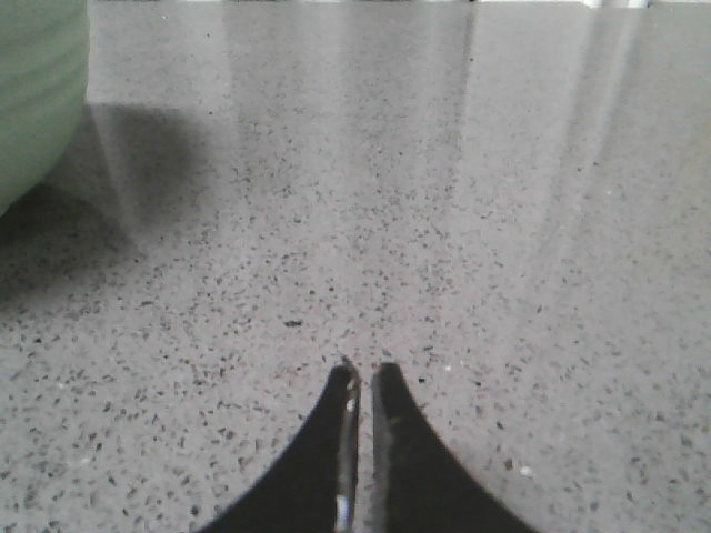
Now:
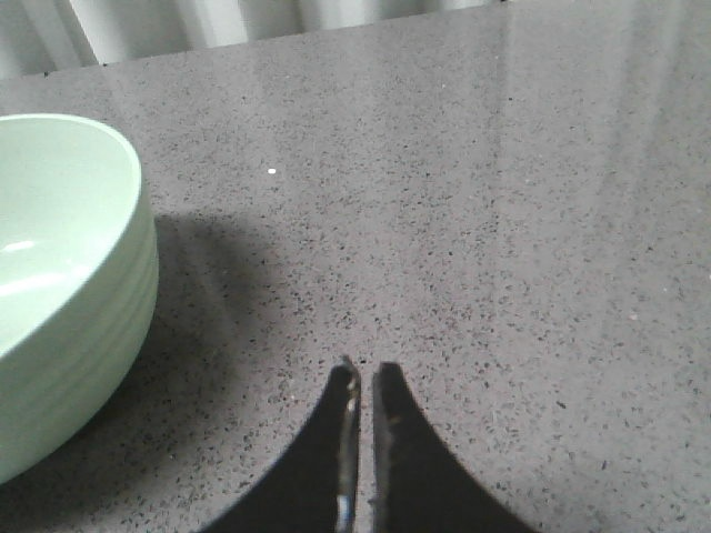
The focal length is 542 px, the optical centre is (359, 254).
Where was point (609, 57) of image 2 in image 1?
[566, 42]
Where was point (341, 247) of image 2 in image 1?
[289, 140]
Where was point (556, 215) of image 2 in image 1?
[507, 136]
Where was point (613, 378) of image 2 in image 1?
[553, 247]
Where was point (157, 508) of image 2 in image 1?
[39, 316]
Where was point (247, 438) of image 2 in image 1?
[157, 268]
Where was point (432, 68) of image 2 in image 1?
[399, 34]
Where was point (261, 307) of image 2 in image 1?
[195, 175]
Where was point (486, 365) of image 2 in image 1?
[425, 231]
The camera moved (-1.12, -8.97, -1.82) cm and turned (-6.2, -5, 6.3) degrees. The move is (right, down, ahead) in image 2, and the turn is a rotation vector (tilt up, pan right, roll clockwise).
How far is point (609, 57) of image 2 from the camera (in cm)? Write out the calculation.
In image 1: (566, 42)
Lens distortion: small
With the camera's turn undone = (566, 42) rotated by (6.2, 5, -6.3) degrees = (605, -65)
Parallax in y = -65 - 57 = -122 px
Pixels from centre = -65 - 254 = -319 px
Depth = (focal length * move down - pixels from centre * move ahead) / parallax = (542 * (-8.97) - (-319) * (-1.82)) / (-122) = (-4861.74 - 580.58) / (-122) = -5442.32 / (-122) = 44.6 cm
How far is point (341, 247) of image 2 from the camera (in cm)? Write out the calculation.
In image 1: (289, 140)
Lens distortion: small
With the camera's turn undone = (289, 140) rotated by (6.2, 5, -6.3) degrees = (320, 84)
Parallax in y = 84 - 247 = -163 px
Pixels from centre = 84 - 254 = -170 px
Depth = (focal length * move down - pixels from centre * move ahead) / parallax = (542 * (-8.97) - (-170) * (-1.82)) / (-163) = (-4861.74 - 309.4) / (-163) = -5171.14 / (-163) = 31.7 cm
